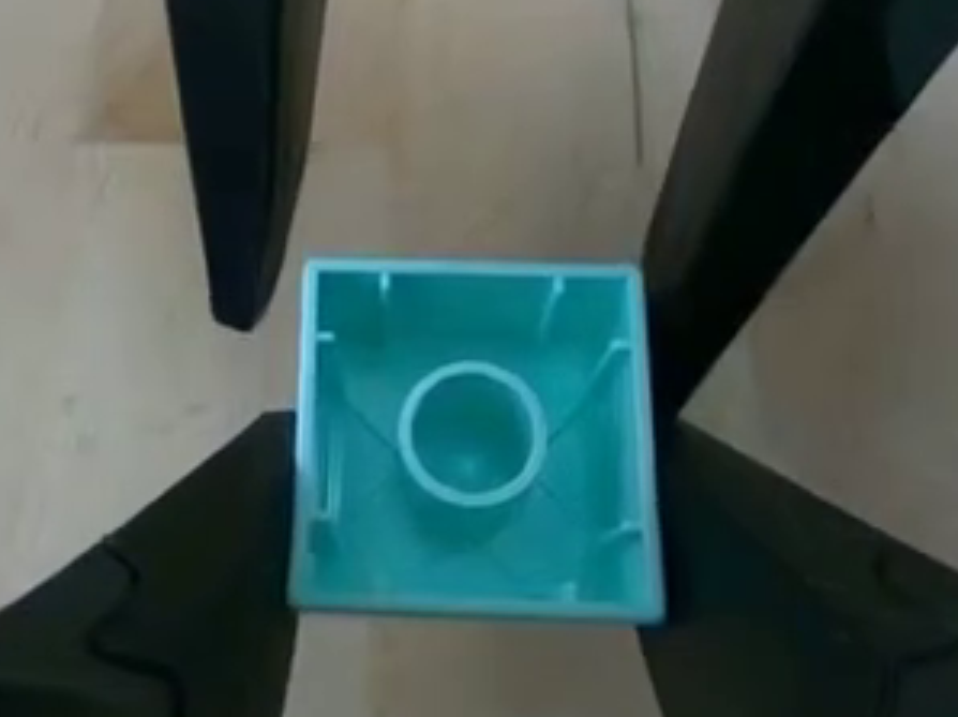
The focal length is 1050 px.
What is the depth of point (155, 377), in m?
0.13
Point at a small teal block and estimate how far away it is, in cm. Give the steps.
Position in the image: (480, 442)
Edges: (296, 432), (649, 446)
Span in the image = √((649 − 296)² + (446 − 432)²) = 353 px
True span ≈ 3.0 cm
Depth = focal length × true span / span in the image = 1050 × 3.0 / 353 = 8.9 cm
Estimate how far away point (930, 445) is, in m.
0.12
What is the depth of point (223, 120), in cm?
9.4
